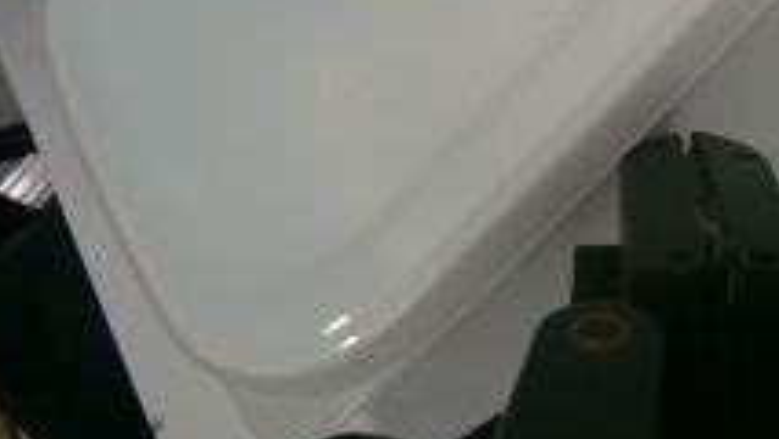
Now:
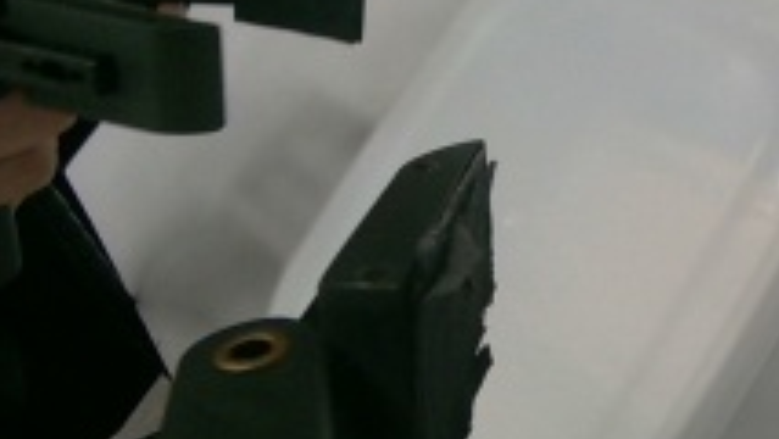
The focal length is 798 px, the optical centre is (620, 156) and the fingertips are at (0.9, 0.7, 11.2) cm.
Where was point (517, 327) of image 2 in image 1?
[350, 28]
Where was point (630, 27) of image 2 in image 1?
out of view
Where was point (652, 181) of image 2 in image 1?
out of view
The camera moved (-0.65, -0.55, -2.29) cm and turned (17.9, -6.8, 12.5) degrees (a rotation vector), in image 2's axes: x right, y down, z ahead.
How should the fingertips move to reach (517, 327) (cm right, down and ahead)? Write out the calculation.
In image 1: (350, 28)
Lens distortion: small
With the camera's turn undone = (350, 28) rotated by (-17.9, 6.8, -12.5) degrees = (456, 328)
Disparity in x = 456 - 517 = -61 px
Pixels from centre = 456 - 620 = -164 px
Depth = (focal length * move right - pixels from centre * move ahead) / disparity = (798 * (-0.65) - (-164) * (-2.29)) / (-61) = (-518.7 - 375.56) / (-61) = -894.26 / (-61) = 14.7 cm
Right of the camera = (x - centre x) * depth / focal length = (517 - 620) * 14.7 / 798 = -1.9 cm
Down from the camera = (y - centre y) * depth / focal length = (327 - 156) * 14.7 / 798 = 3.1 cm
From the fingertips = (right, down, depth) - fingertips = (-1.9, 3.1, 14.7) - (0.9, 0.7, 11.2) = (-2.8, 2.4, 3.5) cm
Between the fingers? no
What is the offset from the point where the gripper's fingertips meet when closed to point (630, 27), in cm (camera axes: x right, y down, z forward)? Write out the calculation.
In image 1: out of view, so can't triangulate
Depth ~ 15.6 cm
Right of the camera = (x - centre x) * depth / focal length = (630 - 620) * 15.6 / 798 = 0.2 cm
Down from the camera = (y - centre y) * depth / focal length = (27 - 156) * 15.6 / 798 = -2.5 cm
From the fingertips = (right, down, depth) - fingertips = (0.2, -2.5, 15.6) - (0.9, 0.7, 11.2) = (-0.7, -3.2, 4.4) cm
Between the fingers? no
